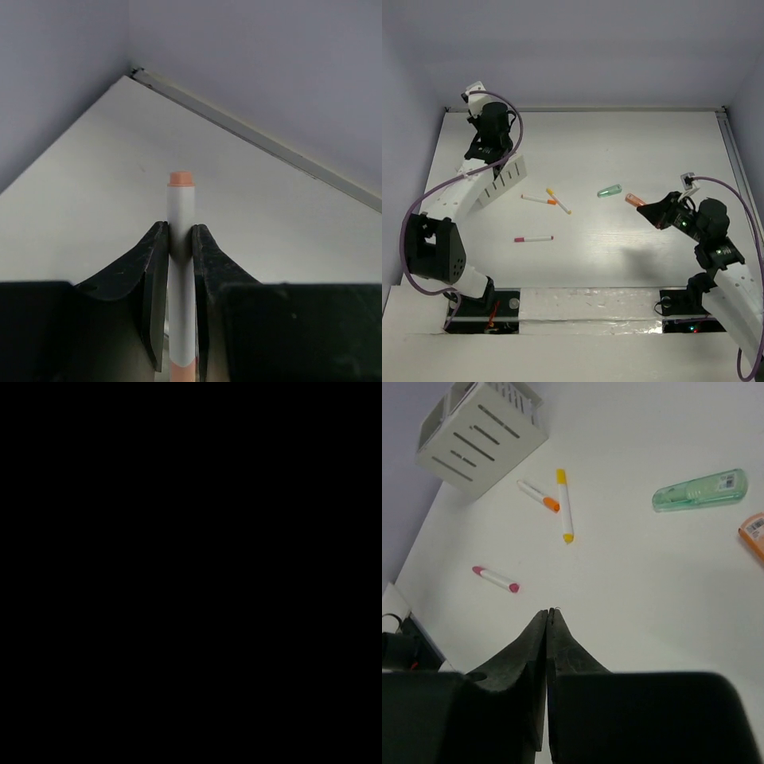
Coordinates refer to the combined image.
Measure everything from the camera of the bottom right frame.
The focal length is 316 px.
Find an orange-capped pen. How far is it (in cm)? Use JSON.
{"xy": [538, 496], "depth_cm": 45.6}
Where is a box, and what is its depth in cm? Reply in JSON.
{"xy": [480, 431], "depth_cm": 48.4}
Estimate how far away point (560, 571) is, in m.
0.388
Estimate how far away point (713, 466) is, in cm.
29.5
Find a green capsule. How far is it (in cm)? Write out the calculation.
Location: (699, 489)
Edge pixels: (652, 506), (748, 483)
Span in pixels = √((748 - 652)² + (506 - 483)²) = 99 px
Physical span ≈ 8.6 cm
Depth = focal length × physical span / span in pixels = 316 × 8.6 / 99 = 27.5 cm
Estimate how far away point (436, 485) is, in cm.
77.3
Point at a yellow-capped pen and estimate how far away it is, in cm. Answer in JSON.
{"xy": [564, 505], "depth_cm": 41.4}
